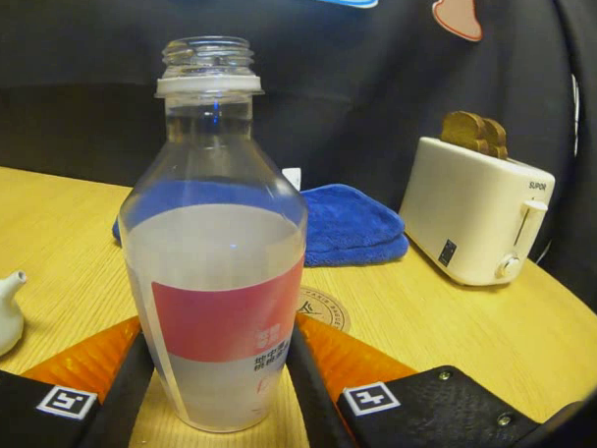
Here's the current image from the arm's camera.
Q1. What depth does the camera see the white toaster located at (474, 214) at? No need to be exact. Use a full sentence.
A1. The scene depth at the white toaster located at (474, 214) is 31 cm.

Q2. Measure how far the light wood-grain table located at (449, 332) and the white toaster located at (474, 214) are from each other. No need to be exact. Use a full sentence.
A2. Measured point to point, the light wood-grain table located at (449, 332) and the white toaster located at (474, 214) are 14 cm apart.

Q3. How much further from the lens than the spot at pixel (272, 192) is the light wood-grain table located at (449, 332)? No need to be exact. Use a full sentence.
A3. The offset in depth of the light wood-grain table located at (449, 332) relative to the spot at pixel (272, 192) is 16 cm.

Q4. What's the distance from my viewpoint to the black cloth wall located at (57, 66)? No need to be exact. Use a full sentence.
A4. Measured from the camera, the black cloth wall located at (57, 66) is 30 cm away.

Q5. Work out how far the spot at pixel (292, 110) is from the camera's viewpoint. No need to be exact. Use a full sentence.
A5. The spot at pixel (292, 110) is at a depth of 42 cm.

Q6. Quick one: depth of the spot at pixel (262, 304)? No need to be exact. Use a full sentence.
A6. In this image, the depth of the spot at pixel (262, 304) is roughly 9 cm.

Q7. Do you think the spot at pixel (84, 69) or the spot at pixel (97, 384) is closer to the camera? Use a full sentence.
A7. Of the spot at pixel (84, 69) and the spot at pixel (97, 384), nearest the camera position is the spot at pixel (97, 384).

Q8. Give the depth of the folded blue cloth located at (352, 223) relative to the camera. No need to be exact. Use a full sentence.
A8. The estimated depth of the folded blue cloth located at (352, 223) from the camera is 38 cm.

